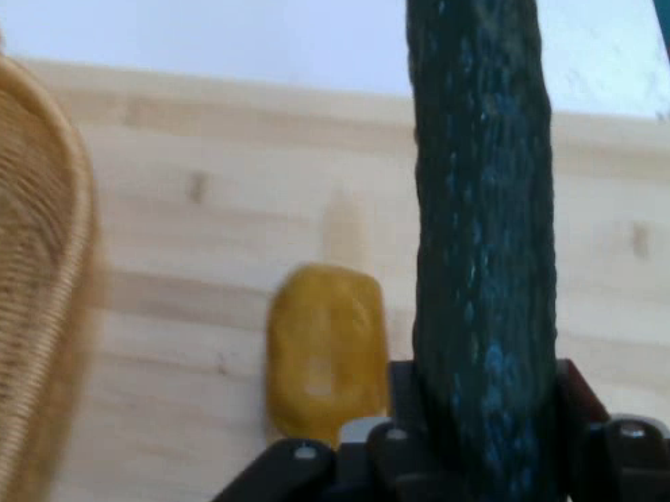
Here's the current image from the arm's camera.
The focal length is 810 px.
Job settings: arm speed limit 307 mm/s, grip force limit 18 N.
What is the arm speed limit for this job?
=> 307 mm/s
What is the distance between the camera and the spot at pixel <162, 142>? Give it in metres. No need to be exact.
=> 0.49
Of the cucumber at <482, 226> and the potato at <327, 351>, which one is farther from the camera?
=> potato
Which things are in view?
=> Cucumber, potato-like object, woven basket, black gripper
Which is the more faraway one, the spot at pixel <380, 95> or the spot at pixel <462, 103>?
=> spot at pixel <380, 95>
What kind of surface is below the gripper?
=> It is a light wooden surface with visible grain.
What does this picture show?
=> A black gripper holds a dark green cucumber above a wooden surface, with a brownish-yellow potato-like object and part of a woven basket nearby.
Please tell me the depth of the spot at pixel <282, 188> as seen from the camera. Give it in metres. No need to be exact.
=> 0.46
